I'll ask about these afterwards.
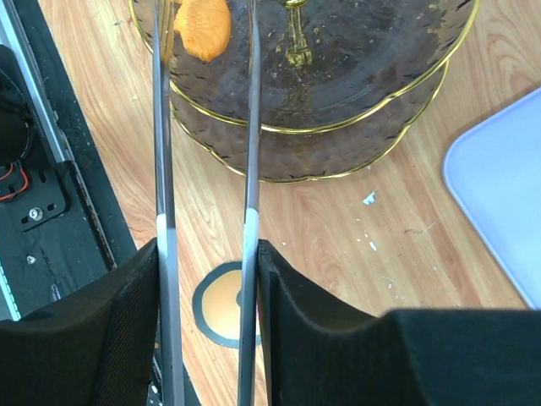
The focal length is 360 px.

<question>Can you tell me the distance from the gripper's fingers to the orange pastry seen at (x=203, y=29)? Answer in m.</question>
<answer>0.143</answer>
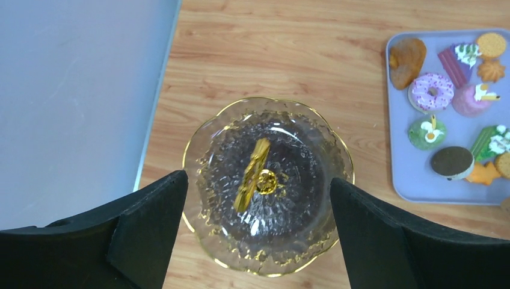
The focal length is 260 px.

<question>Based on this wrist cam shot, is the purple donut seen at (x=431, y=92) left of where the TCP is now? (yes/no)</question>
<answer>no</answer>
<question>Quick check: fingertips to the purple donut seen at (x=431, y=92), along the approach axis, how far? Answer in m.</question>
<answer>0.284</answer>
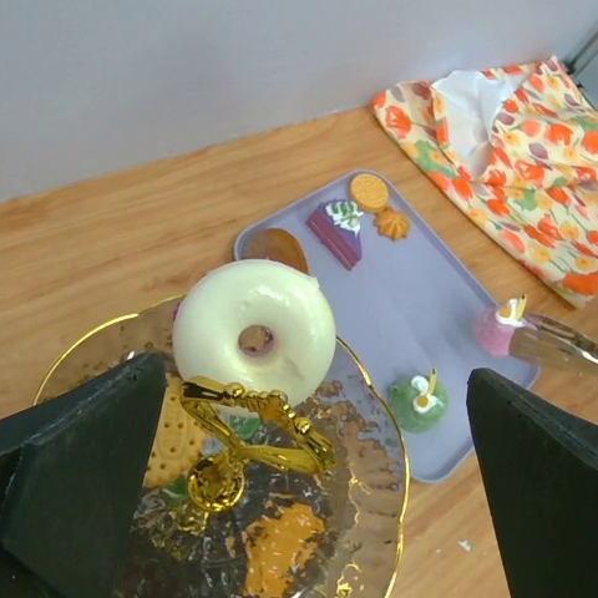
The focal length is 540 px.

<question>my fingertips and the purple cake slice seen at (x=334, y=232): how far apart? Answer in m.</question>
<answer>0.417</answer>
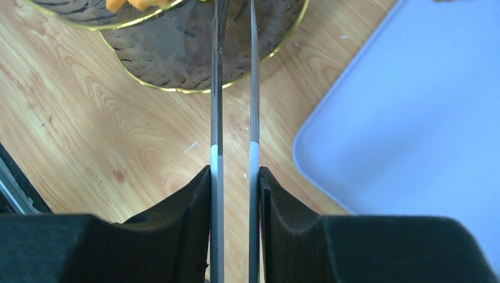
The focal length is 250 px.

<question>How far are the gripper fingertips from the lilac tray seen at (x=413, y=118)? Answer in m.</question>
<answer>0.187</answer>
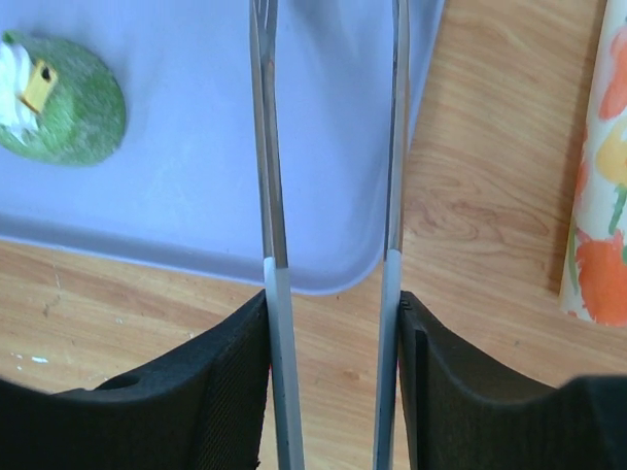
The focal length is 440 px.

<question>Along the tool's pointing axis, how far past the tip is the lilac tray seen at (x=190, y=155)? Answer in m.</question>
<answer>0.089</answer>
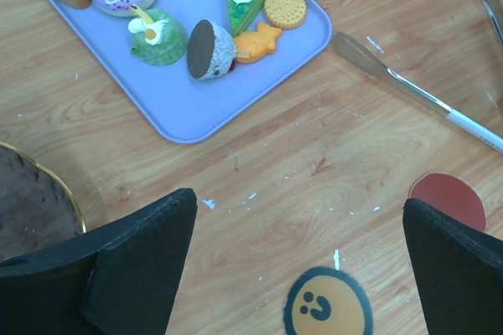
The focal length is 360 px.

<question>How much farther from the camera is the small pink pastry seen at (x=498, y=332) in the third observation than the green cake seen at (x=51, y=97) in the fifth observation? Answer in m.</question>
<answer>0.341</answer>
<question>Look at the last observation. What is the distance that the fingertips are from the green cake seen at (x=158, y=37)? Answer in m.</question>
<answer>0.279</answer>
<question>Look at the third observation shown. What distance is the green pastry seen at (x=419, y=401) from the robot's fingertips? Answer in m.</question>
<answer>0.362</answer>
